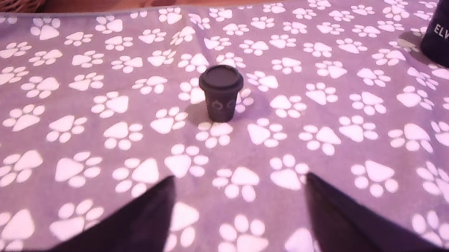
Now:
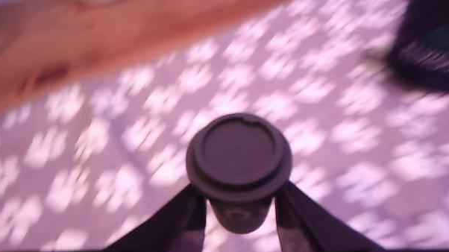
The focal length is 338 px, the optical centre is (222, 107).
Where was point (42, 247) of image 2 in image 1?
[139, 79]
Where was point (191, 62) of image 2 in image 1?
[265, 12]
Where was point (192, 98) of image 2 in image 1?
[258, 32]
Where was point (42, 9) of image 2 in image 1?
out of view
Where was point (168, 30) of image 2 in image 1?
out of view
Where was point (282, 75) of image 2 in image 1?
[334, 32]
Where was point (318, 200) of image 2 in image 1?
[328, 101]
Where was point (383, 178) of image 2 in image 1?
[383, 102]
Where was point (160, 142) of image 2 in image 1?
[227, 49]
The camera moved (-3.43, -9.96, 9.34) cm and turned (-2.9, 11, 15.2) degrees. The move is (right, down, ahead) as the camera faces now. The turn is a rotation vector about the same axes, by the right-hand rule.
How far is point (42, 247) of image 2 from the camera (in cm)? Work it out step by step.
Same point in image 1: (139, 79)
Lens distortion: small
With the camera's turn undone = (139, 79) rotated by (2.9, -11, -15.2) degrees = (59, 93)
Disparity in y = 93 − 247 = -154 px
Pixels from centre = 93 − 107 = -14 px
Depth = (focal length × move down − pixels from centre × move ahead) / disparity = (338 × (-9.96) − (-14) × 9.34) / (-154) = (-3366.48 − (-130.76)) / (-154) = -3235.72 / (-154) = 21.0 cm
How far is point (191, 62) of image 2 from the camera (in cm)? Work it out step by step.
Same point in image 1: (265, 12)
Lens distortion: small
With the camera's turn undone = (265, 12) rotated by (2.9, -11, -15.2) degrees = (172, -6)
Disparity in y = -6 − 62 = -68 px
Pixels from centre = -6 − 107 = -113 px
Depth = (focal length × move down − pixels from centre × move ahead) / disparity = (338 × (-9.96) − (-113) × 9.34) / (-68) = (-3366.48 − (-1055.42)) / (-68) = -2311.06 / (-68) = 34.0 cm
